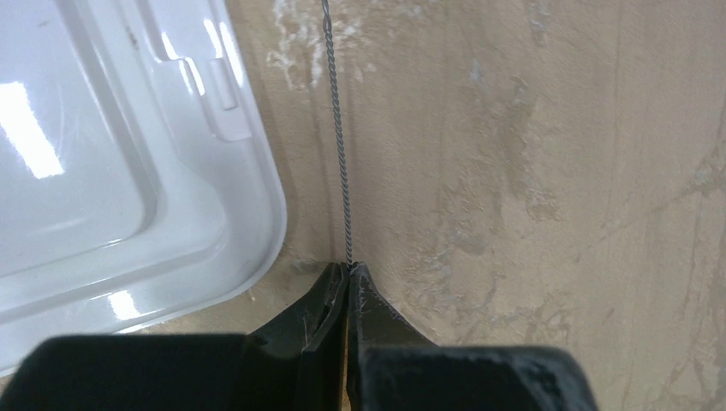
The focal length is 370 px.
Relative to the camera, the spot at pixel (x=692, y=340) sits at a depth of 9.7 inches.
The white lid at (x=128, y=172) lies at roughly 4.5 inches from the camera.
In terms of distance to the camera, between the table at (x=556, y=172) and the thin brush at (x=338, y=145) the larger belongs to the table.
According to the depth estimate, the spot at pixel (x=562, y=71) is 6.6 inches from the camera.
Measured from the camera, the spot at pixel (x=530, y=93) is 6.5 inches away.
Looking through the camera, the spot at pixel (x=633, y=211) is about 7.9 inches away.
